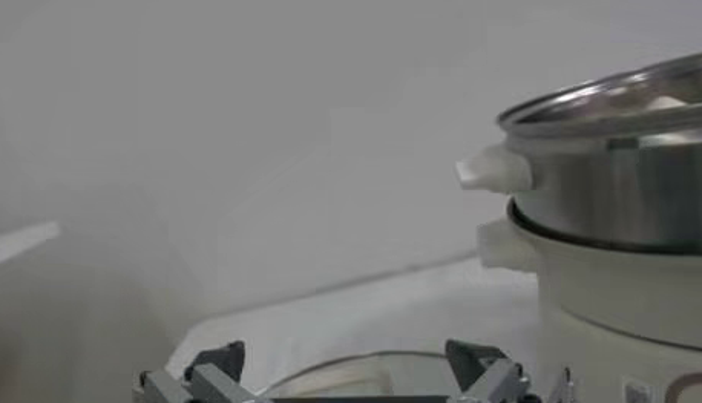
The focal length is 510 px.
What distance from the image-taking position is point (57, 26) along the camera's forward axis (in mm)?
666

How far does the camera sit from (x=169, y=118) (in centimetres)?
69.1

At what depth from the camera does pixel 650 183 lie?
0.842ft

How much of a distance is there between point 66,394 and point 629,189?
0.847 m

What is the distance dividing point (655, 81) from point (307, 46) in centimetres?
40.2

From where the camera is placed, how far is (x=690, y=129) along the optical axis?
237 mm

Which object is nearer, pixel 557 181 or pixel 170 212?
pixel 557 181

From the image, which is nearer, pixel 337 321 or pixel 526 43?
pixel 337 321

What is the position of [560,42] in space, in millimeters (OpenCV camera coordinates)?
(270, -205, 680)

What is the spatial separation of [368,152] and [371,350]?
0.283m

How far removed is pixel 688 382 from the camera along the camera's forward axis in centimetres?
27.4

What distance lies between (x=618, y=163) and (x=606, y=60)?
49.1 cm

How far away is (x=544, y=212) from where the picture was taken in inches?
12.89

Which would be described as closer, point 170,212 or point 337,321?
point 337,321

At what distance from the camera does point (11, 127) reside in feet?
2.261

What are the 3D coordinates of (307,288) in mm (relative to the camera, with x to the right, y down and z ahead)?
(-66, 130, 741)

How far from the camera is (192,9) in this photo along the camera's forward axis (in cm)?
66.5
